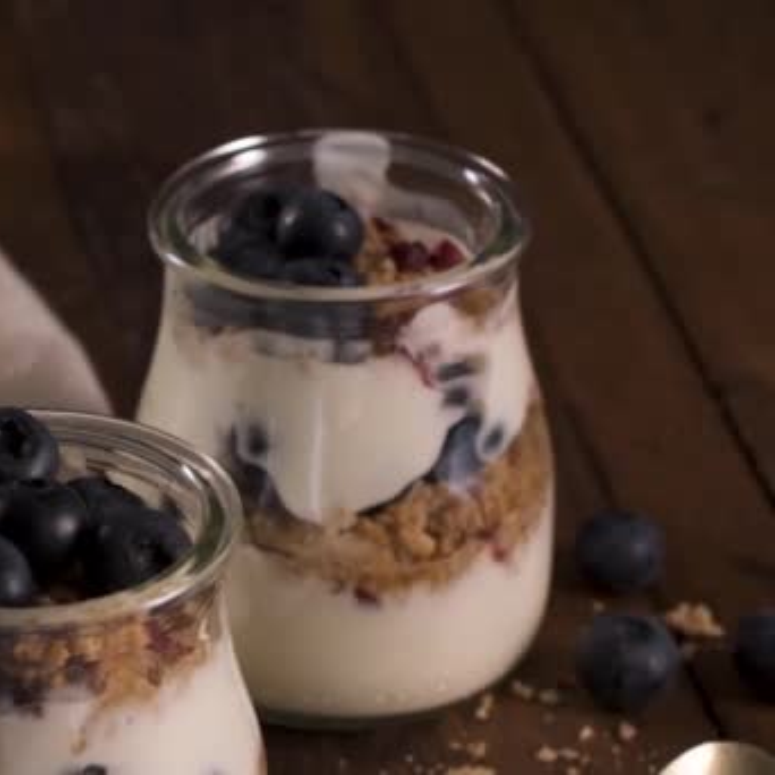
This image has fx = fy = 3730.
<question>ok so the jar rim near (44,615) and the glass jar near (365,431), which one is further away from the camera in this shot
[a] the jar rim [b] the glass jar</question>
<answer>b</answer>
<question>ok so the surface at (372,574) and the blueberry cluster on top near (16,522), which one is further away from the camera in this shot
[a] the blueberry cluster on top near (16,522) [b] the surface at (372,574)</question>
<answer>b</answer>
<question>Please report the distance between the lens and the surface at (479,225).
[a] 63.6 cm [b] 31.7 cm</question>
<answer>a</answer>
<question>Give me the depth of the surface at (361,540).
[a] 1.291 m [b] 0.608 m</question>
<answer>b</answer>
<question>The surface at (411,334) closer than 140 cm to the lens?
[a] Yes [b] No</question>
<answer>a</answer>
